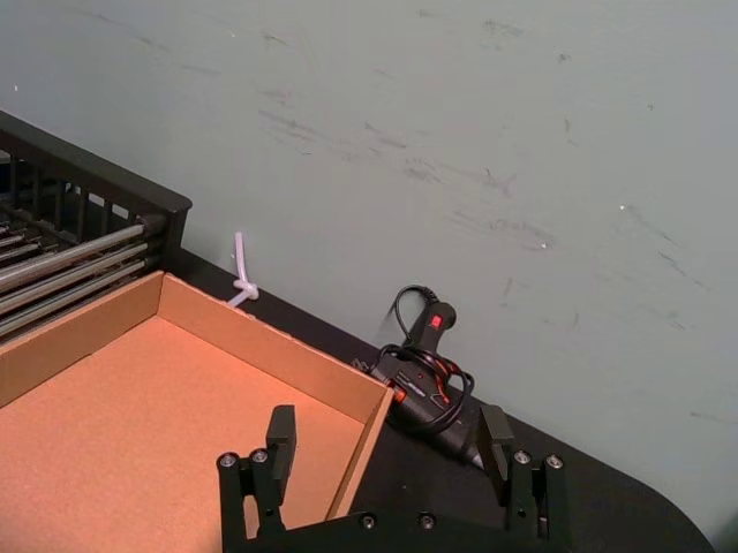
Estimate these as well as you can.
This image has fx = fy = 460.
* **camera range to point <499, 220>:** 36.9 cm
* **point <181, 372> distance to camera:** 31.8 cm
* **point <618, 319> depth (from camera):** 36.9 cm
* **point <98, 302> depth (from camera):** 29.2 cm
* **point <186, 482> z distance from camera:** 25.0 cm
* **point <179, 84>-point <270, 372> closer to camera:** Point <270, 372>
